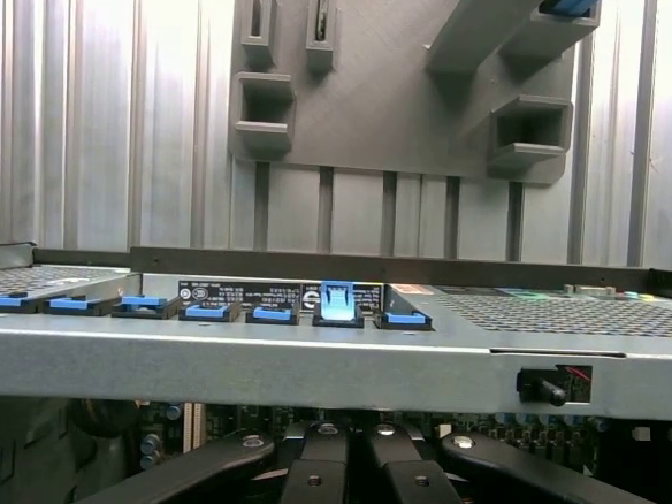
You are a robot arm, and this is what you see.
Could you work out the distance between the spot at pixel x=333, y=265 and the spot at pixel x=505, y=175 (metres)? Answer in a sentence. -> They're about 0.121 meters apart.
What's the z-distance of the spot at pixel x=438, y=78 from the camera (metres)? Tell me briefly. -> Somewhere near 0.278 meters.
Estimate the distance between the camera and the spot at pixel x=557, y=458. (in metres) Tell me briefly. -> Roughly 0.268 meters from the viewpoint.
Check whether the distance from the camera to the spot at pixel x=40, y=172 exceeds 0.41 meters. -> No
